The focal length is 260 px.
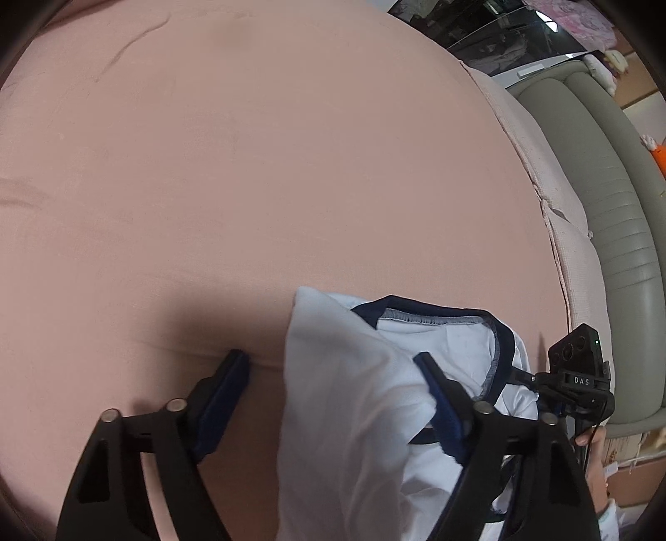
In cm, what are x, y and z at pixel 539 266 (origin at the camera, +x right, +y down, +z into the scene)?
(37.0, -3.0, 34.7)

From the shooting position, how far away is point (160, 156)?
0.127m

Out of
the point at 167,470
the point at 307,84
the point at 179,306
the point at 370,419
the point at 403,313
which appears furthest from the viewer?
the point at 307,84

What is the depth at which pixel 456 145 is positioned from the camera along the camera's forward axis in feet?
0.991

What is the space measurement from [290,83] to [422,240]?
19.7cm

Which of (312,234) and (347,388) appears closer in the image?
(347,388)

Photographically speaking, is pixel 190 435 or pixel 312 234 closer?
pixel 190 435

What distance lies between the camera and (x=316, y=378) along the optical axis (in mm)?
115

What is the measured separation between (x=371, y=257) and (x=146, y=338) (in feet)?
0.492

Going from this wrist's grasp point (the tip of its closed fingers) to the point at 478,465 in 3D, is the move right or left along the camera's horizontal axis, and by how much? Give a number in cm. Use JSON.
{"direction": "right", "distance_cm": 3.9}

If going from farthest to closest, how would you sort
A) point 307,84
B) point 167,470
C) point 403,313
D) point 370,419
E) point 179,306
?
point 307,84, point 403,313, point 179,306, point 370,419, point 167,470

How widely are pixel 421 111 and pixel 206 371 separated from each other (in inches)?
15.05

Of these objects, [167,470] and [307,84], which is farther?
[307,84]

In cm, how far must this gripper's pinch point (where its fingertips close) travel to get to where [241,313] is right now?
5.1

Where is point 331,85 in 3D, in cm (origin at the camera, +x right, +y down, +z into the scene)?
(0.1, -21.3, 21.8)

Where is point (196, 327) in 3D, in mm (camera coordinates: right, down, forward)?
(-70, 23, 119)

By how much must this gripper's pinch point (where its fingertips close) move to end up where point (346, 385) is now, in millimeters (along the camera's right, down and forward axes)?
(7, 8, -28)

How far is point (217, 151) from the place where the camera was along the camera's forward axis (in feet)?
0.480

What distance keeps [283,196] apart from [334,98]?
0.476 feet

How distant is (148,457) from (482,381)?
242 millimetres

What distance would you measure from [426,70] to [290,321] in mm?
580

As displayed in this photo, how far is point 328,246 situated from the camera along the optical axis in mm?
165

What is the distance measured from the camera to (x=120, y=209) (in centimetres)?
11.0

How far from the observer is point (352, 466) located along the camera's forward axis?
8.5cm

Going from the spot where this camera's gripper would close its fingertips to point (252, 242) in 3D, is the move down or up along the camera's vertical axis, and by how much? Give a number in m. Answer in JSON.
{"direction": "up", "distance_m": 0.058}

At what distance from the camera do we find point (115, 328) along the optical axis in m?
0.098

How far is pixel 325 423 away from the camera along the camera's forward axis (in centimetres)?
10.4
